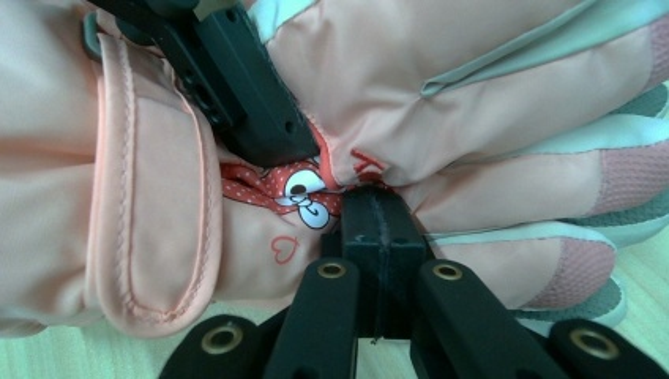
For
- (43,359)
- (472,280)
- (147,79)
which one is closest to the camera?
(472,280)

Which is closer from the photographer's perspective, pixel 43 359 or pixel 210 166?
pixel 210 166

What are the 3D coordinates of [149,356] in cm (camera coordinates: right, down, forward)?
(-6.5, 5.8, 11.9)

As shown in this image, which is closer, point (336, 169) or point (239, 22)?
point (239, 22)

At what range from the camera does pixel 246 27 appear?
0.082 metres

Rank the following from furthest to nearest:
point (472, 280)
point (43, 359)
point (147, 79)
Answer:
point (43, 359) > point (147, 79) > point (472, 280)

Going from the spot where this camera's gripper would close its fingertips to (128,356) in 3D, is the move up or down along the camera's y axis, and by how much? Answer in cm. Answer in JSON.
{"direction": "down", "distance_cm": 5.2}

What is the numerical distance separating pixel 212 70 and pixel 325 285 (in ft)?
0.185

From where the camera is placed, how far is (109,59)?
0.083 m

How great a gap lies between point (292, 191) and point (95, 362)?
9.5 cm

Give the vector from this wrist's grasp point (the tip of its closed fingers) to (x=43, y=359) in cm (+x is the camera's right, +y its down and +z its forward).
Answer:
(-11.3, 5.4, 1.0)

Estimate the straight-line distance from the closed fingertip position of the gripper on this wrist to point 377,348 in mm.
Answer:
47

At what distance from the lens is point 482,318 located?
0.186 ft

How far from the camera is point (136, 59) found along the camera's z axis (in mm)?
87

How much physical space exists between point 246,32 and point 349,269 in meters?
0.060

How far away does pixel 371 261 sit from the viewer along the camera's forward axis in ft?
0.246

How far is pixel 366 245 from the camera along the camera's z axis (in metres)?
0.074

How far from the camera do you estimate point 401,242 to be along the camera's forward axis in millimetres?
74

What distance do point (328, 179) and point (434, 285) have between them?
0.047 metres

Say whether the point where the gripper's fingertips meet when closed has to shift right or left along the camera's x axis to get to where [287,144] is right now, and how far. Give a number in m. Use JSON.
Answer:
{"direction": "left", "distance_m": 0.021}

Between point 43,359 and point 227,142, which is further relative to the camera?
point 43,359

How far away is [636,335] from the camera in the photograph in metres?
0.111

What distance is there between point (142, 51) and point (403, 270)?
86 millimetres

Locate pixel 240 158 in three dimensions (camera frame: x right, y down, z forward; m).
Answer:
(-0.027, -0.009, 0.098)

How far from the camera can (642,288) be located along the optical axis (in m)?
0.116

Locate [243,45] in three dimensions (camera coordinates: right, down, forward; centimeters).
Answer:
(-2.1, -3.4, 8.1)
